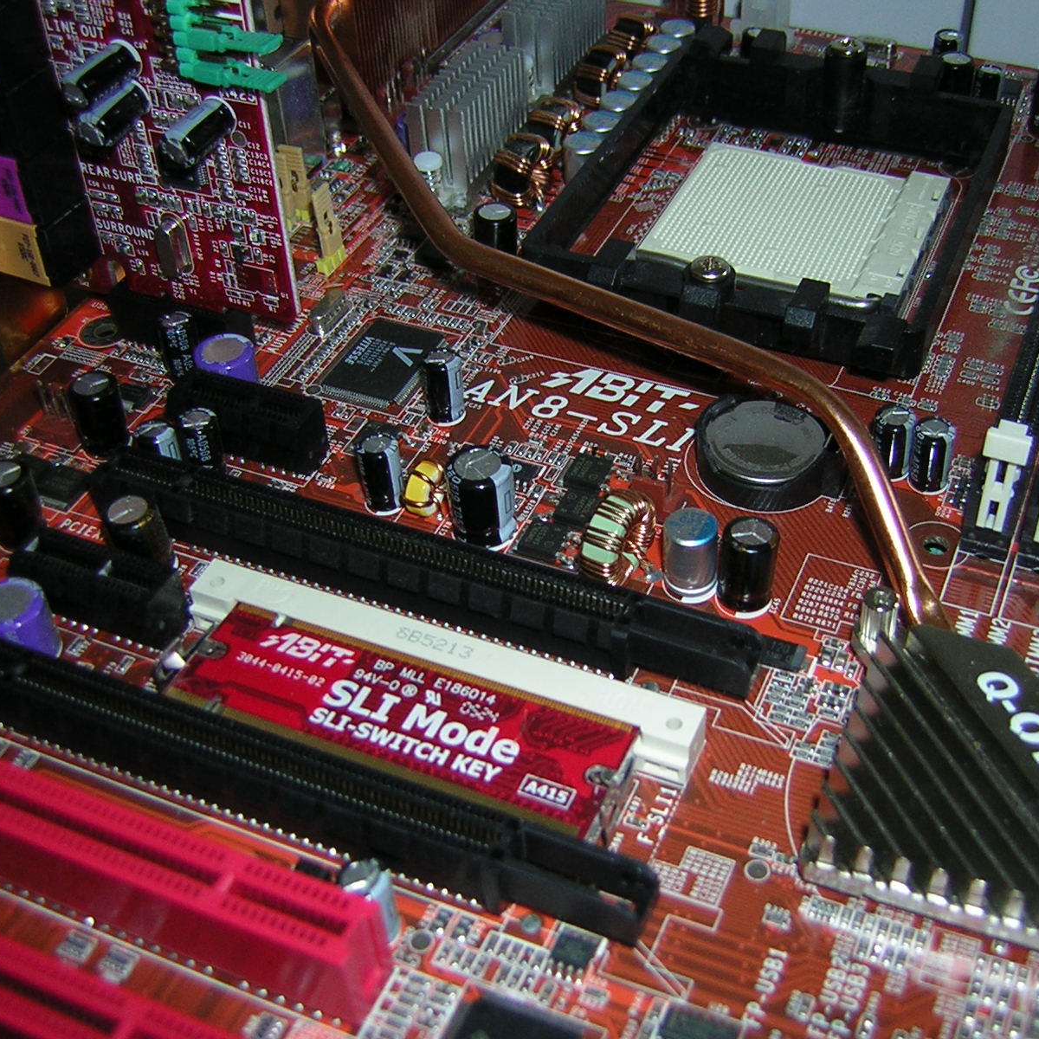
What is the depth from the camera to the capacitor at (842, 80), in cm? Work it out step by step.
Edge pixels: (846, 36), (840, 135)
Physical size across the view ≈ 2.1 cm
Apparent size = √((846 − 840)² + (135 − 36)²) = 99 px
Focal length ≈ 1440 px
Distance = focal length × physical size ÷ apparent size = 1440 × 2.1 ÷ 99 = 30.5 cm
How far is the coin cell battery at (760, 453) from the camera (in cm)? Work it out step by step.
Edge pixels: (695, 453), (837, 453)
Physical size across the view ≈ 2.4 cm
Apparent size = 837 − 695 = 142 px
Distance = focal length × physical size ÷ apparent size = 1440 × 2.4 ÷ 142 = 24.3 cm
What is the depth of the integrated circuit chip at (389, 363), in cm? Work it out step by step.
Edge pixels: (321, 390), (442, 335)
Physical size across the view ≈ 2.4 cm
Apparent size = √((442 − 321)² + (390 − 335)²) = 133 px
Distance = focal length × physical size ÷ apparent size = 1440 × 2.4 ÷ 133 = 26.0 cm
